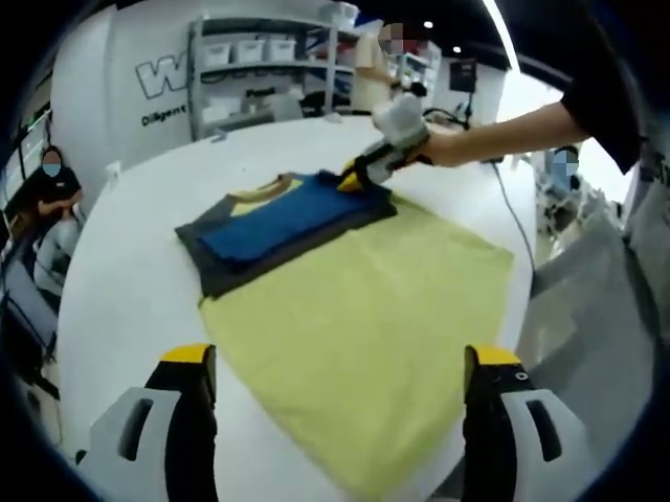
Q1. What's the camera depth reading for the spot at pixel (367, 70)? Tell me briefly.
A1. About 1257 millimeters.

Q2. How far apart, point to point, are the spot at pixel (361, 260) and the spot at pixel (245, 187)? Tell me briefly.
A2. roughly 283 millimeters

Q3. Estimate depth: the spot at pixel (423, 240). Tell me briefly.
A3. Around 303 millimeters.

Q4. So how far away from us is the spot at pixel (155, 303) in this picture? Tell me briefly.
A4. It's 189 millimeters away.

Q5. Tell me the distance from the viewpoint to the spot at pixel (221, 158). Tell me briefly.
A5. Depth: 544 millimeters.

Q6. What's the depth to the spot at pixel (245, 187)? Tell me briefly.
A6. About 396 millimeters.

